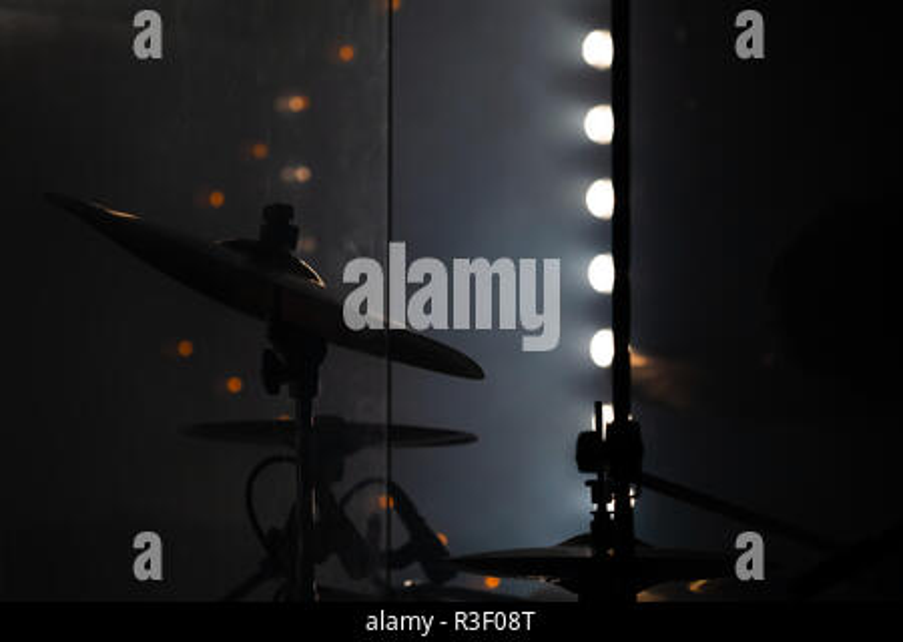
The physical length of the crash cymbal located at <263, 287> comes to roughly 42 centimeters.
